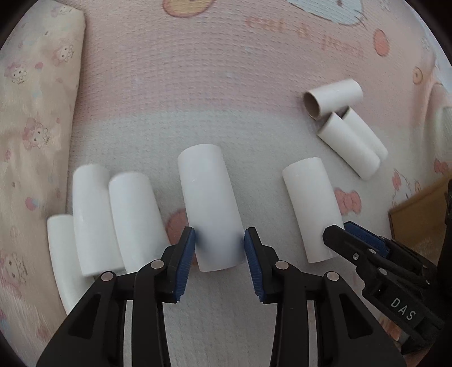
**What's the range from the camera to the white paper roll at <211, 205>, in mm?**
About 129 millimetres.

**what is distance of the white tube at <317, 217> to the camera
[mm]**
About 150 millimetres.

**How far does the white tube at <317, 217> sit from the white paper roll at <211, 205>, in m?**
approx 0.104 metres

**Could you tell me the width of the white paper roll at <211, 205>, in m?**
Probably around 0.040 metres.

